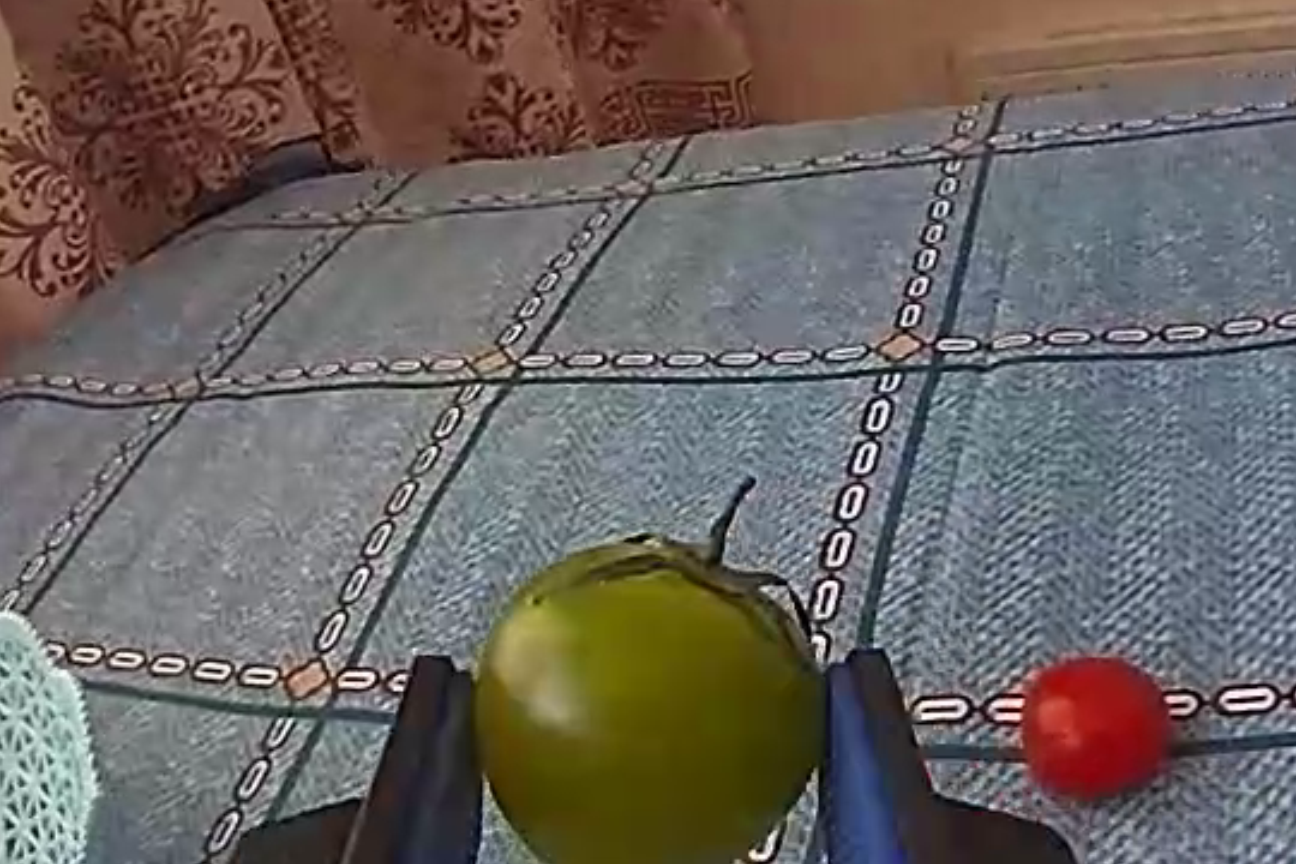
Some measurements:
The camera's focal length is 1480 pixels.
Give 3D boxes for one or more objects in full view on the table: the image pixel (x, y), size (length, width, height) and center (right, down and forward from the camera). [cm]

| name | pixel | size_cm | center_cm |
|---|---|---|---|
| red tomato | [1093, 726] | [2.6, 1.8, 1.9] | [8.5, 5.9, 26.7] |

